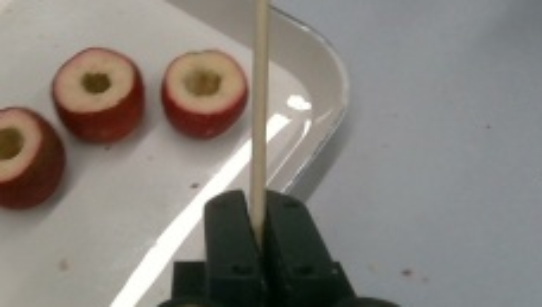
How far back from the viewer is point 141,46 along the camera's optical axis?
0.648 feet

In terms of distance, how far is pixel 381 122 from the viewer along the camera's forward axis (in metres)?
0.197

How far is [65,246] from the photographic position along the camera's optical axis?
15.5 cm

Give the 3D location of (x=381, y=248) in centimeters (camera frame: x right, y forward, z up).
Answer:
(3.5, 17.2, -3.1)

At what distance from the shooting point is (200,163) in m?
0.176

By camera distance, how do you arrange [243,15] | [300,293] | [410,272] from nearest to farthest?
[300,293] < [410,272] < [243,15]

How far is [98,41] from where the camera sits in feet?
0.644

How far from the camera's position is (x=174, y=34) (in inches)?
7.98

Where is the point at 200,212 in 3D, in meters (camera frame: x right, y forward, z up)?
(-0.023, 0.167, -0.019)

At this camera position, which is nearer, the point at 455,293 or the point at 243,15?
the point at 455,293

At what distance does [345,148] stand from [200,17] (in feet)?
0.252

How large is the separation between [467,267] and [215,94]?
0.099 meters

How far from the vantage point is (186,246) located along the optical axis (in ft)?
0.526

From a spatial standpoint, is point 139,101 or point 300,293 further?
point 139,101

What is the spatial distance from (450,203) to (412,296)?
1.45 inches

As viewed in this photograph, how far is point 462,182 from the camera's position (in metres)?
0.189

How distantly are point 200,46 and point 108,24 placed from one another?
3.8 centimetres
